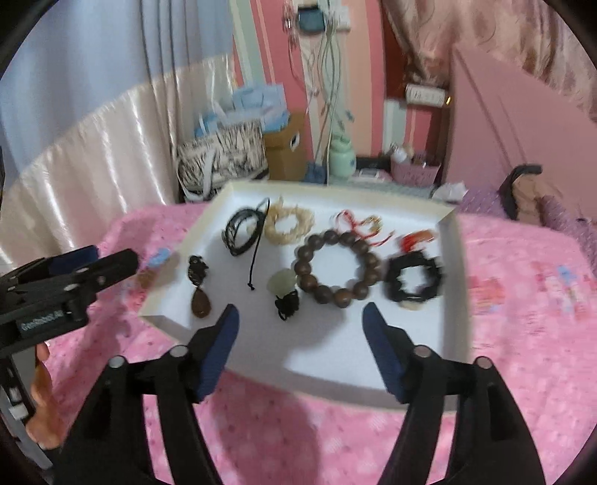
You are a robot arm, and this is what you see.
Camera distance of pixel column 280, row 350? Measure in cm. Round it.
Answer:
That's 20 cm.
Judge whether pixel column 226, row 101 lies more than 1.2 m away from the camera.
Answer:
no
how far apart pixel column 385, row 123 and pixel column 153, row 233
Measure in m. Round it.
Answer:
Around 0.84 m.
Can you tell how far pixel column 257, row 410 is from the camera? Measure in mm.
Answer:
Depth: 162 mm.
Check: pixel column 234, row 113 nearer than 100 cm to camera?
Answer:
yes
